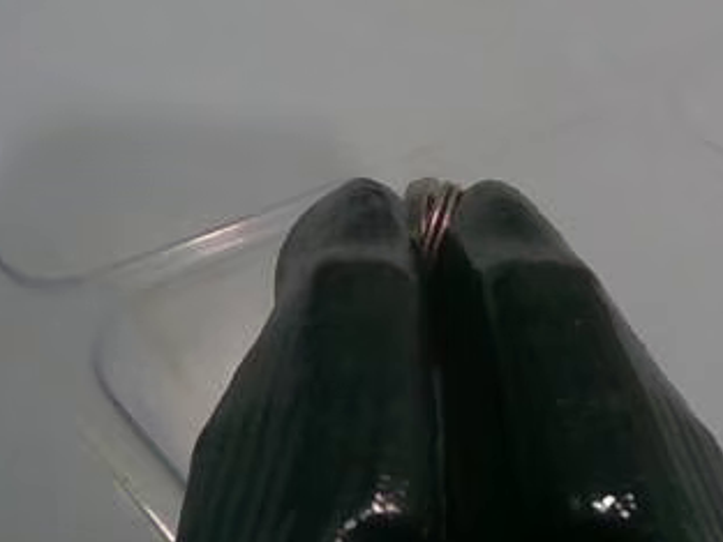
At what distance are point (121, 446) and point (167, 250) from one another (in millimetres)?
30

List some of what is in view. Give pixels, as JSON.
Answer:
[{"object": "thin key ring", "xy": [433, 211]}]

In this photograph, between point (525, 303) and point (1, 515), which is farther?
point (1, 515)

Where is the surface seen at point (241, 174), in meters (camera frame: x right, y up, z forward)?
(-0.018, 0.015, 0.142)

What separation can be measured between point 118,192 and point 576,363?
0.284 ft

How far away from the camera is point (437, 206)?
0.310 feet

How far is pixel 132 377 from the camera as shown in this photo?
4.63 inches

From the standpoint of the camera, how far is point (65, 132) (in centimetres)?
14.0

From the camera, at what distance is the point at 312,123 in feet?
0.500

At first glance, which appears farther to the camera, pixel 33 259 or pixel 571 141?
pixel 571 141

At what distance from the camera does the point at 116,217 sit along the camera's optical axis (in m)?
0.132

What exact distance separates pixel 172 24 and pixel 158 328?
0.209 feet

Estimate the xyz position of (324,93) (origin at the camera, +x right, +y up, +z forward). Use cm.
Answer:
(-0.6, 3.0, 15.8)

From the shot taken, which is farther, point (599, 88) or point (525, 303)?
point (599, 88)

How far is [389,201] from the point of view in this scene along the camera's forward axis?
10.2 cm

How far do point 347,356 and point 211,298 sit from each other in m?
0.064

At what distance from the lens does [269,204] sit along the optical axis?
0.458 ft

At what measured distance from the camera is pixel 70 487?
0.353ft
